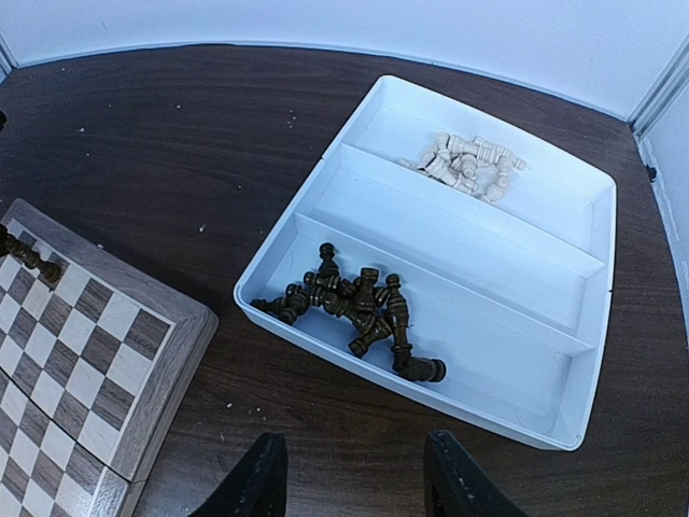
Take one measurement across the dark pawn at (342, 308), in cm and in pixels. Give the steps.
Physical size ≈ 4.0 cm
Endpoints: (323, 297), (372, 326)
Apparent size = √((372 - 323)² + (326 - 297)²) = 57 px
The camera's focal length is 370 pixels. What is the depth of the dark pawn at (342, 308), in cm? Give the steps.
Distance from the camera = focal length · physical size / apparent size = 370 · 4.0 / 57 = 26.0 cm
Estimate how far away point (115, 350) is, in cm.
22.7
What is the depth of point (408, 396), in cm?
24.5
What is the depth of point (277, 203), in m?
0.318
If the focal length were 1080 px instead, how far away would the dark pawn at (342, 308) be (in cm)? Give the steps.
Distance from the camera = focal length · physical size / apparent size = 1080 · 4.0 / 57 = 75.8 cm
